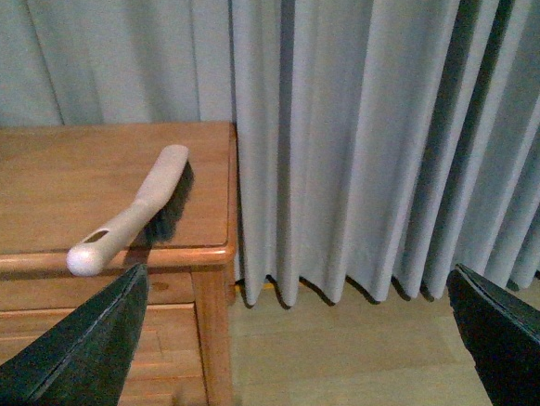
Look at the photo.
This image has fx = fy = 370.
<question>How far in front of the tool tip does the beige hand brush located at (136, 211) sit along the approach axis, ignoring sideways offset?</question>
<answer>22.0 centimeters</answer>
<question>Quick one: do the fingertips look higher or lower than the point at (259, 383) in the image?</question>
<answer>Higher</answer>
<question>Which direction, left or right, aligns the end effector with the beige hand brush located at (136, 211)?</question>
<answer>Left</answer>
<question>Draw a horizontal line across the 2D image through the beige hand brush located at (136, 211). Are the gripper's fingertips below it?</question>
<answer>Yes</answer>
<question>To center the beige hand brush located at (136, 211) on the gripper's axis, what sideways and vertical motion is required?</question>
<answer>Left by 13.1 centimeters / down by 12.0 centimeters</answer>
